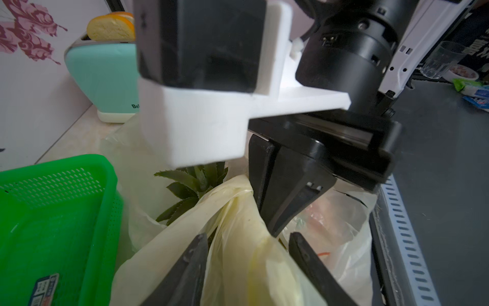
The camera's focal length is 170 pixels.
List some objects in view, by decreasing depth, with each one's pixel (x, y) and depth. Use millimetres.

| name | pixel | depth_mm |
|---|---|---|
| mint green toaster | [107, 73] | 376 |
| bread slice | [109, 27] | 359 |

